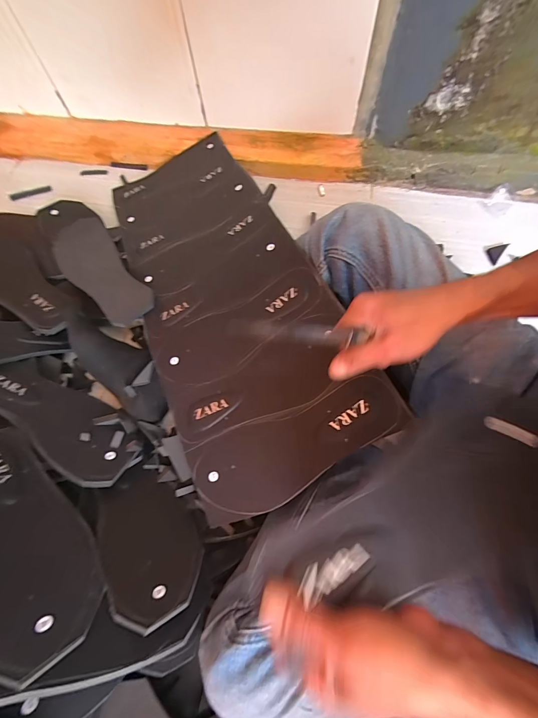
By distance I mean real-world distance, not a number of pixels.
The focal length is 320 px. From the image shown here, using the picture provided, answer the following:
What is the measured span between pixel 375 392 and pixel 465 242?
1.462 feet

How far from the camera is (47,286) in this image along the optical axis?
54.6 centimetres

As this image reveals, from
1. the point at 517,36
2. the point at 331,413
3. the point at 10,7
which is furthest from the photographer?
the point at 10,7

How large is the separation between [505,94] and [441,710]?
31.62 inches

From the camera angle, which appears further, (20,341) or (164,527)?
(20,341)

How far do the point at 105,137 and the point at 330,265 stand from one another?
642 mm

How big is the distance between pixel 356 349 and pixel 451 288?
0.09m

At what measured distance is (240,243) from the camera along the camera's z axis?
19.57 inches

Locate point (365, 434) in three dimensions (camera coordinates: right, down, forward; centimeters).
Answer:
(10.5, 8.1, 34.6)

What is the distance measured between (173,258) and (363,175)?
0.43 metres

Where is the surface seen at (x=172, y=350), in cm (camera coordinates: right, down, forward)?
(-14.0, -1.2, 46.5)

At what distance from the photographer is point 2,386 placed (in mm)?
436

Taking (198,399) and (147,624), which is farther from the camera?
(198,399)

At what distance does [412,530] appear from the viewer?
0.23 meters

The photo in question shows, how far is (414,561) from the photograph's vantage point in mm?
226

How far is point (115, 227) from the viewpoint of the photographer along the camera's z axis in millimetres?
639

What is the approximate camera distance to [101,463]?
0.41 meters

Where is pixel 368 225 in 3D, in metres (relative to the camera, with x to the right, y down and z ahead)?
(0.124, -0.166, 0.399)

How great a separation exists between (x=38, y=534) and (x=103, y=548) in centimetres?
6.6

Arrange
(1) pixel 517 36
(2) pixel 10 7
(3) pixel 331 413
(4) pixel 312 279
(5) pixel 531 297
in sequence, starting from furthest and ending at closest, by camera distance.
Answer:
(2) pixel 10 7, (1) pixel 517 36, (4) pixel 312 279, (3) pixel 331 413, (5) pixel 531 297

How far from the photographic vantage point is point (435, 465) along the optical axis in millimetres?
248

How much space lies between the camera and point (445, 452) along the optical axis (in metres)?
0.25

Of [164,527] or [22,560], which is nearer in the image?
[22,560]
